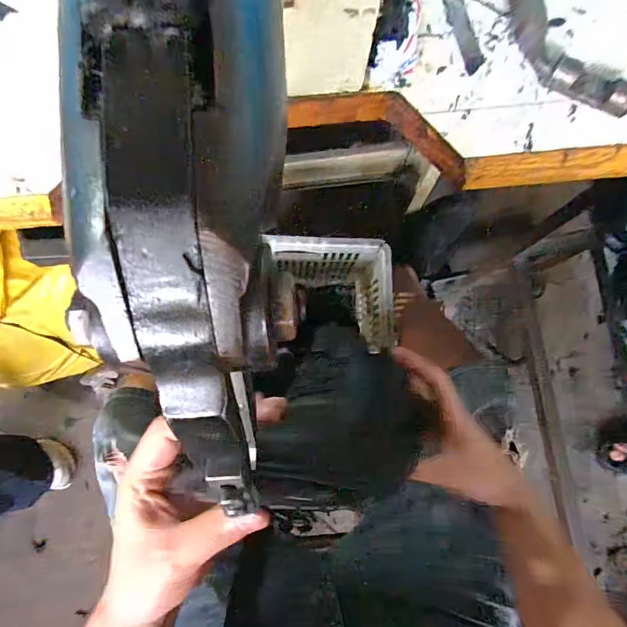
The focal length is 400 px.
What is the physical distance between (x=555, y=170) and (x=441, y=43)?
0.516 ft

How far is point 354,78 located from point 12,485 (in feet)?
3.072

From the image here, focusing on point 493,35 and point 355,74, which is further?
point 493,35

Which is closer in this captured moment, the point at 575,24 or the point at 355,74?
the point at 355,74

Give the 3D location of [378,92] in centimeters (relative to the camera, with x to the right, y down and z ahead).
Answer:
(5.6, -19.7, 40.7)

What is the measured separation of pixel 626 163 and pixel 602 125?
0.047m

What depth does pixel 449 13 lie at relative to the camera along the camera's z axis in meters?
0.423

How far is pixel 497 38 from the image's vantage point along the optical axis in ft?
1.375

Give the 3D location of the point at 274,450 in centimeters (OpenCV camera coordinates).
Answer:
(-5.5, 18.6, 50.5)

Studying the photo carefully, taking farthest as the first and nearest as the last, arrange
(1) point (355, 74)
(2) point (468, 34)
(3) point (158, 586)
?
(2) point (468, 34), (1) point (355, 74), (3) point (158, 586)

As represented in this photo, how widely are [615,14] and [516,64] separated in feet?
0.348

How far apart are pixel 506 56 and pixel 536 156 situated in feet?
0.317

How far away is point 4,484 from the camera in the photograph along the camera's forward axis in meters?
0.727

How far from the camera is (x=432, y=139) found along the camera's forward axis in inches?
16.15

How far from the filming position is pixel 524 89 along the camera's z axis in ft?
1.348

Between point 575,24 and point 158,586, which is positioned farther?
point 575,24

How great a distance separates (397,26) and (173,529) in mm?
419

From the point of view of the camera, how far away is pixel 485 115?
40.4cm

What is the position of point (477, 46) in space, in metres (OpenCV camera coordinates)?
(0.146, -0.237, 0.417)

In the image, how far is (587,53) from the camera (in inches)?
16.62

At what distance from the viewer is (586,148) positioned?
40.3 cm

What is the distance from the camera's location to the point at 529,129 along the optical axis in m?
0.404

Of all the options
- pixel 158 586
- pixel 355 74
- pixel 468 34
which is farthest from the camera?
pixel 468 34
